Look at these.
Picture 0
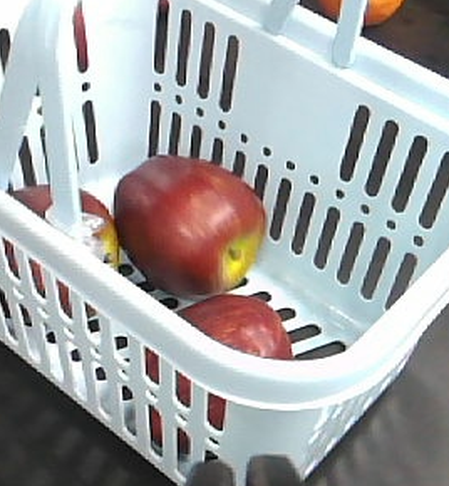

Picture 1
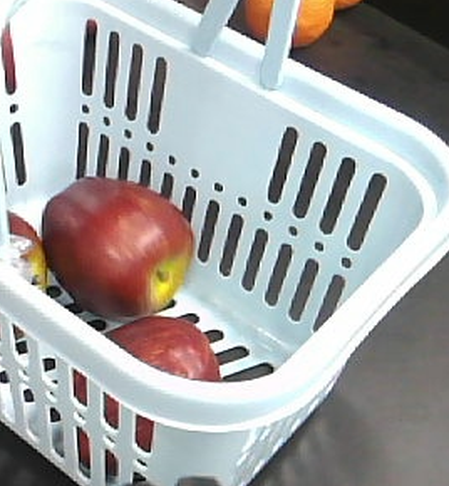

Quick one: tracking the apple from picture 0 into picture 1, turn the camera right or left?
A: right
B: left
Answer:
B
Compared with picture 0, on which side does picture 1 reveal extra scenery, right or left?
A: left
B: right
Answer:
B
